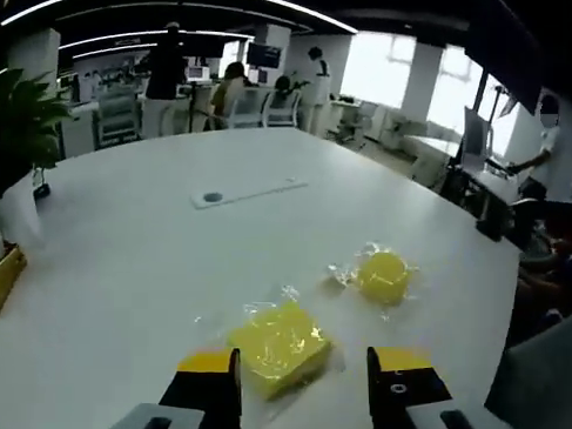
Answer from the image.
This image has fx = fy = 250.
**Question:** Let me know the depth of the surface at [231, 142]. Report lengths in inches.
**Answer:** Estimated at 35.3 inches.

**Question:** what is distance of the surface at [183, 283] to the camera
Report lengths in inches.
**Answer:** Looks like 12.2 inches.

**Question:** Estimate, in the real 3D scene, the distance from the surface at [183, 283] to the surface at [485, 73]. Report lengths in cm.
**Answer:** ~123.1 centimeters

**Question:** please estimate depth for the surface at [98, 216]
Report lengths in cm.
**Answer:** Somewhere near 40.4 centimeters.

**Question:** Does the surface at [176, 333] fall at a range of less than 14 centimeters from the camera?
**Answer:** no

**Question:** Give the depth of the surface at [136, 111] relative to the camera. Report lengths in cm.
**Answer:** Its depth is about 240.6 centimeters.

